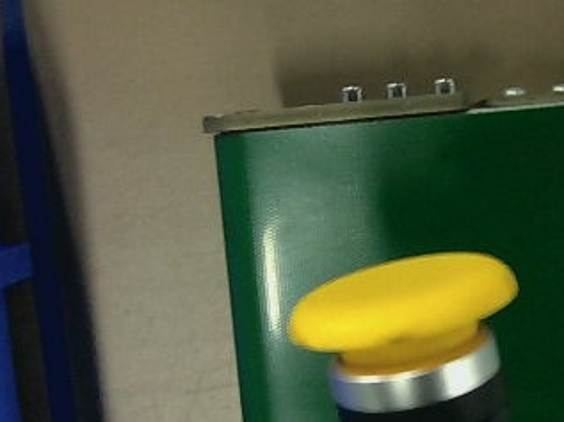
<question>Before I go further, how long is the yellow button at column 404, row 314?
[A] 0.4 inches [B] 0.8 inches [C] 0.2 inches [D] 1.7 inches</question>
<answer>D</answer>
